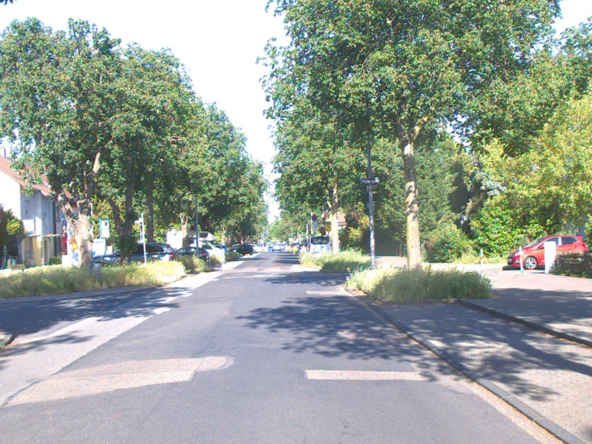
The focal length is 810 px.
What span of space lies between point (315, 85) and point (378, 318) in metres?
7.43

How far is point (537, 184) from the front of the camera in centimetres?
3929

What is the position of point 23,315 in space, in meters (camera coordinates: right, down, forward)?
(-6.84, 2.23, 20.21)

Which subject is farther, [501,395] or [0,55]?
[0,55]

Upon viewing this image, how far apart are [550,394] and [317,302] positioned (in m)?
12.7

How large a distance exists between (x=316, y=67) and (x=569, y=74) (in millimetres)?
6737

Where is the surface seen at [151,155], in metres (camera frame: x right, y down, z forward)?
(-6.33, -2.80, 35.47)

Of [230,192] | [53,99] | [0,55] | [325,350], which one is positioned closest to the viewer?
[325,350]

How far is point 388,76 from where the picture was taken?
20.6m

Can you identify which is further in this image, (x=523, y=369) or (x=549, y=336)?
(x=549, y=336)

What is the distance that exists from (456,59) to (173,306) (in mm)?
9540

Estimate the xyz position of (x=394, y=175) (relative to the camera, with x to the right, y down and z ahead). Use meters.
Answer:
(6.28, -2.84, 51.65)

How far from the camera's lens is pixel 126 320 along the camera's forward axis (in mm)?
17218

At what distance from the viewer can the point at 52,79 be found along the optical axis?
3006 cm

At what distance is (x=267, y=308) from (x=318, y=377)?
31.4 ft

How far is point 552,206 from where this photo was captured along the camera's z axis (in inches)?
1671

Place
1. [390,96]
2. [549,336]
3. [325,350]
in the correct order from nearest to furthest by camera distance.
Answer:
[325,350] → [549,336] → [390,96]

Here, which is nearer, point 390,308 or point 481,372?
point 481,372

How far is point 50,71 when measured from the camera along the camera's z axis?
97.9ft

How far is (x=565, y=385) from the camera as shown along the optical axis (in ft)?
27.5

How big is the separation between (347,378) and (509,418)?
8.31 feet

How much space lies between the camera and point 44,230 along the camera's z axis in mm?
72887

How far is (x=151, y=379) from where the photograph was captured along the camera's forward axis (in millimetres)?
9334
